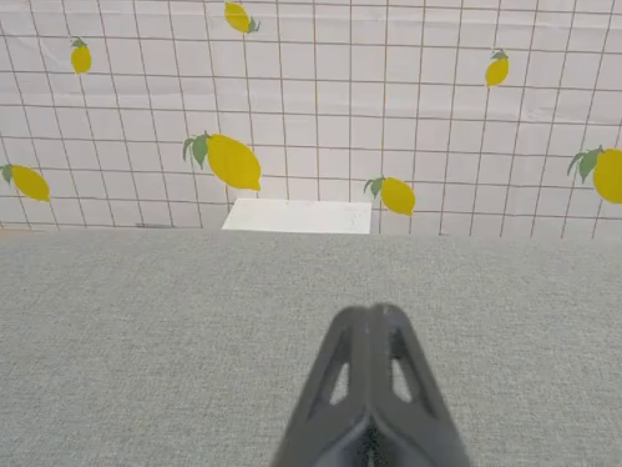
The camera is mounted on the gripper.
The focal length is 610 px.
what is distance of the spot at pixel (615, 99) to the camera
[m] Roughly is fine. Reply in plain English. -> I'd estimate 0.85 m.
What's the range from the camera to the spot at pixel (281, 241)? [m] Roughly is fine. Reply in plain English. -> It's 0.45 m away.
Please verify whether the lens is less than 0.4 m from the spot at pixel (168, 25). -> no
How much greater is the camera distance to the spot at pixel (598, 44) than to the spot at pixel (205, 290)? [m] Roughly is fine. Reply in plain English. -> By about 0.43 m.
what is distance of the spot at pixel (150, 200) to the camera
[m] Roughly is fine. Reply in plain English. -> Estimated at 1.01 m.
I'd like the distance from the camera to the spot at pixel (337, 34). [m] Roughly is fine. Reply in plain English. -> The spot at pixel (337, 34) sits about 0.85 m away.
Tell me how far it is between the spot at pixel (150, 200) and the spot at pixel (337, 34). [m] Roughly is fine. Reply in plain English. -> It's about 0.40 m.
